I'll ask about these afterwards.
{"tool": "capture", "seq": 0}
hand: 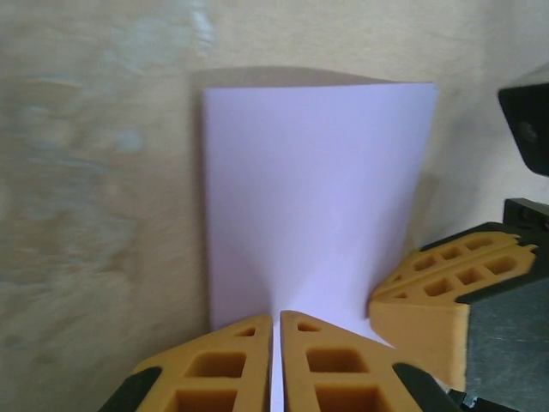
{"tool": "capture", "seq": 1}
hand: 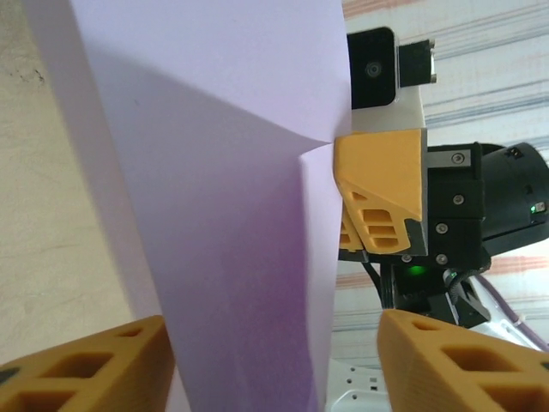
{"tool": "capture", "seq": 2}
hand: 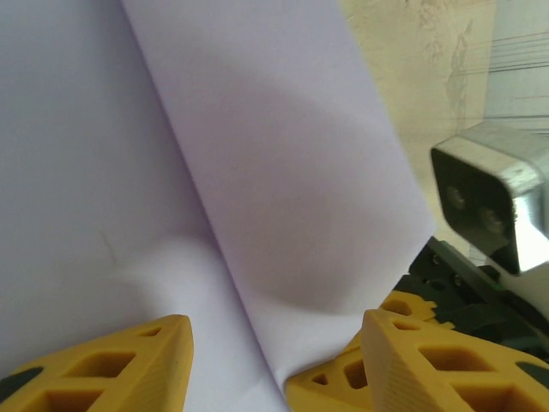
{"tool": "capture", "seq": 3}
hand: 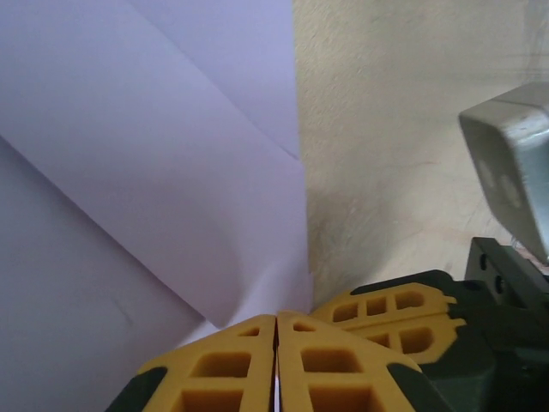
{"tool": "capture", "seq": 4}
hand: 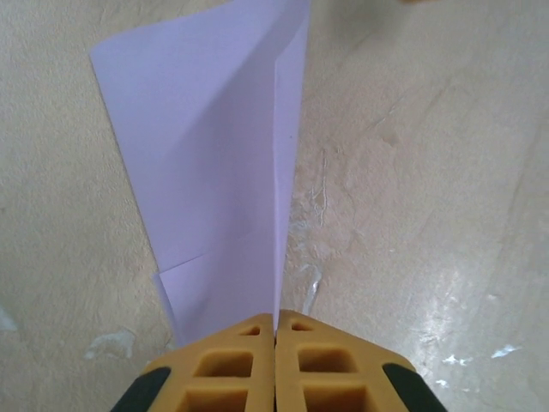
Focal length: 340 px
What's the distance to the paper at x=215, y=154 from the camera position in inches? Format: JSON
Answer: {"value_in": 5}
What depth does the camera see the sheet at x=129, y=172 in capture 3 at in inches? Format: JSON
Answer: {"value_in": 3}
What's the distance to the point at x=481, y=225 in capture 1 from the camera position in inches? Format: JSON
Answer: {"value_in": 6}
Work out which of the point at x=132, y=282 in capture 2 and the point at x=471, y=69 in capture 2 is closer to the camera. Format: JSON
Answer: {"value": "point at x=132, y=282 in capture 2"}
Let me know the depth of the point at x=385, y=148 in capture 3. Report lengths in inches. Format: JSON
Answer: {"value_in": 6}
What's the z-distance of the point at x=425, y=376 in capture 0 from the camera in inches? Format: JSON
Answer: {"value_in": 2}
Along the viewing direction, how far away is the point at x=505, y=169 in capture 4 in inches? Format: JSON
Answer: {"value_in": 6}
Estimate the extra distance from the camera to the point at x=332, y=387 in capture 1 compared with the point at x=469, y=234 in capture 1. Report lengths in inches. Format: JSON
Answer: {"value_in": 10}
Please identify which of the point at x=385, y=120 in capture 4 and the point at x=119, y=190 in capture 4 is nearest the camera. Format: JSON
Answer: {"value": "point at x=119, y=190 in capture 4"}
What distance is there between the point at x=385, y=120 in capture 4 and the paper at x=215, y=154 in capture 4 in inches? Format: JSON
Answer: {"value_in": 3}
